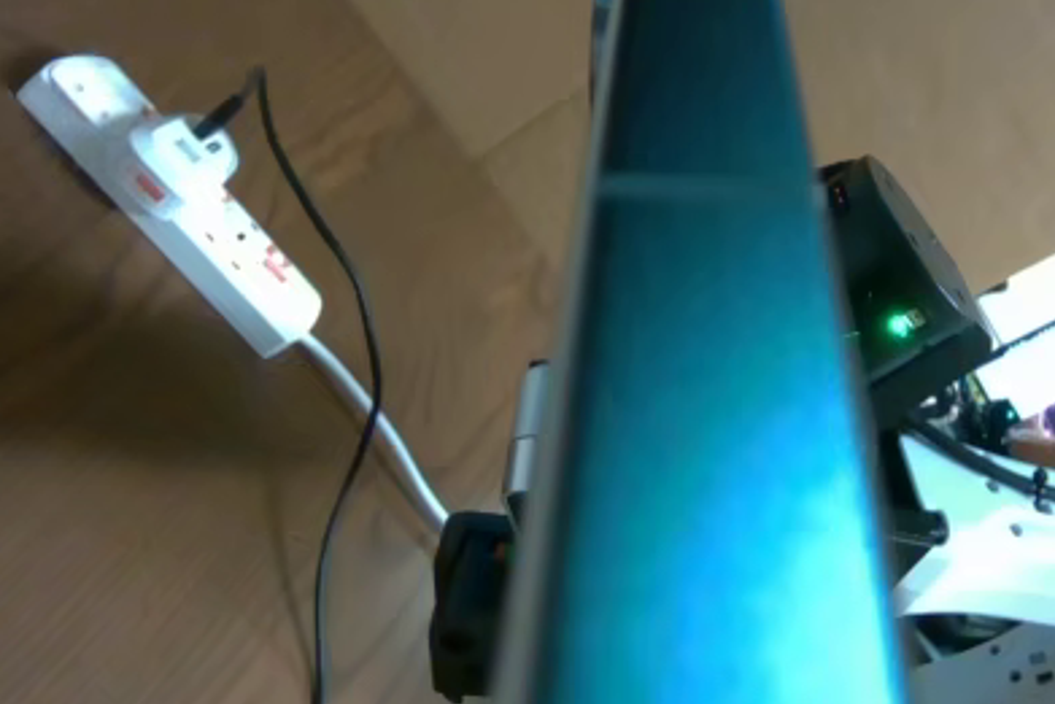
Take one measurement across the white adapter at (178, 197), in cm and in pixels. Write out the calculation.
Real size ~ 7.1 cm
Edge pixels: (144, 230), (232, 146)
Size in pixels = sqrt((232 - 144)**2 + (230 - 146)**2) = 122 px
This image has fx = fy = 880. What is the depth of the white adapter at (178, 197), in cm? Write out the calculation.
Depth = focal length * real size / size in pixels = 880 * 7.1 / 122 = 51.2 cm
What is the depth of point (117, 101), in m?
0.51
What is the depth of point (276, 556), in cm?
49.4
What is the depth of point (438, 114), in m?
0.93
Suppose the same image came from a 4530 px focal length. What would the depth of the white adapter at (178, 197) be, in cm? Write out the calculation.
Depth = focal length * real size / size in pixels = 4530 * 7.1 / 122 = 263.6 cm
